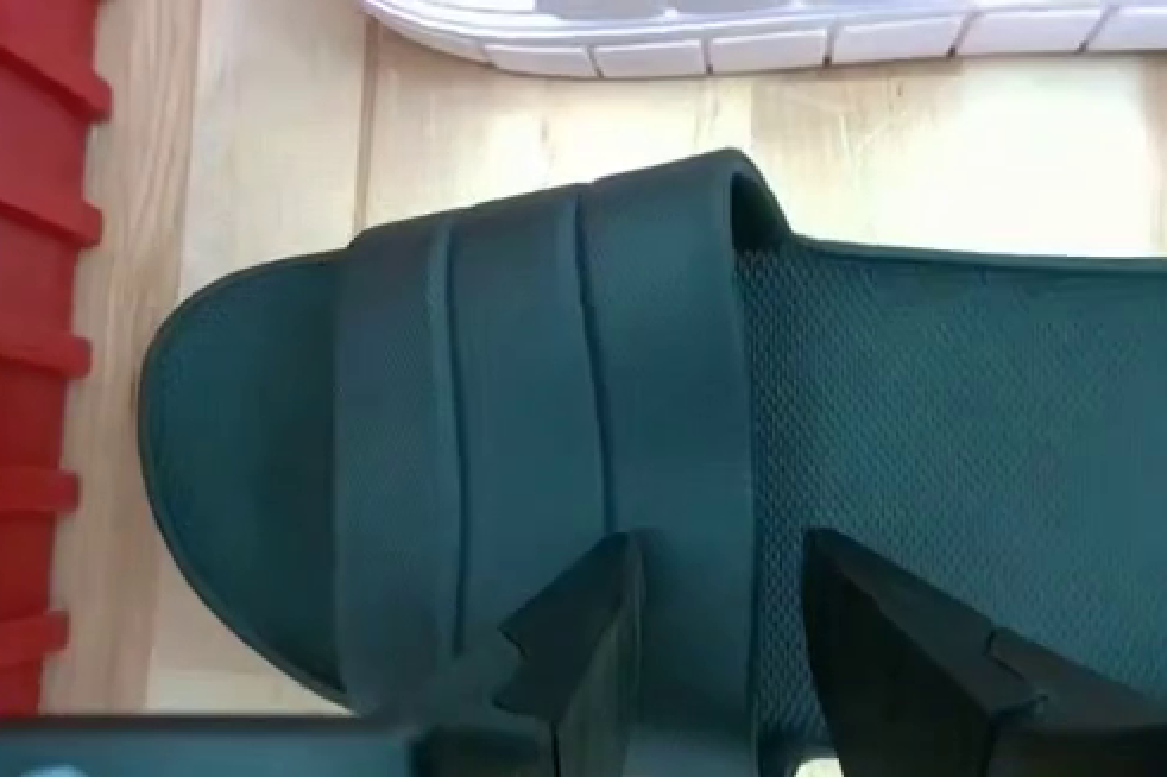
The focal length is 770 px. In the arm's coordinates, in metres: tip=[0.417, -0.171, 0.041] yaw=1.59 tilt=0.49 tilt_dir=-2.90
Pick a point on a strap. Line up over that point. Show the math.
Strap: pixel (707, 476)
Going straight down, the gripper lands at: (726, 570)
Error right in the image ≈ -0.003 m
Error up in the image ≈ 0.013 m
Image right, in the arm's axes = (cos(yaw), sin(yaw)) = (cos(1.59), sin(1.59)) = (-0.019, 1.000)
Image up, in the arm's axes = (-sin(yaw), cos(yaw)) = (-1.000, -0.019)
Move = error right × image right + error up × image up = -0.003 × (-0.019, 1.000) + 0.013 × (-1.000, -0.019) = (-0.013, -0.003) m
Target = tip + move = (0.417, -0.171) + (-0.013, -0.003) = (0.404, -0.174) m
Length of the move = √((-0.013)² + (-0.003)²) = 0.013 m
Lined up already (within 0.02 m)? 0.013 < 0.02, so yes
